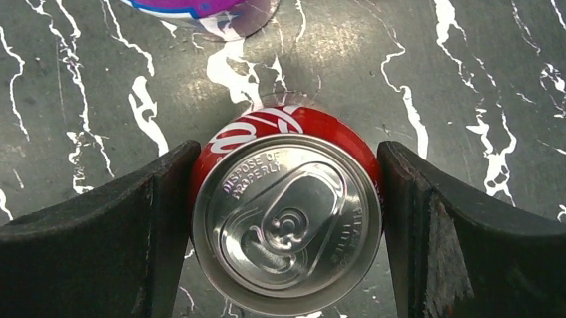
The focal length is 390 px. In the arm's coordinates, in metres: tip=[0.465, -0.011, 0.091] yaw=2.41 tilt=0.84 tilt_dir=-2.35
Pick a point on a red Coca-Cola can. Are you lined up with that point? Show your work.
Red Coca-Cola can: pixel (284, 200)
Where the gripper would land if it went straight down: (291, 148)
Gap right in the image ≈ -0.003 m
Gap up in the image ≈ -0.008 m
Image right, in the arm's axes = (cos(yaw), sin(yaw)) = (cos(2.41), sin(2.41)) = (-0.744, 0.668)
Image up, in the arm's axes = (-sin(yaw), cos(yaw)) = (-0.668, -0.744)
Move = gap right · image right + gap up · image up = -0.003 · (-0.744, 0.668) + (-0.008) · (-0.668, -0.744) = (0.008, 0.004) m
Goal = tip + move = (0.465, -0.011) + (0.008, 0.004) = (0.473, -0.007) m
Length of the move = √(0.008² + 0.004²) = 0.009 m
Lined up (within 0.02 m)? 0.009 < 0.02, so yes
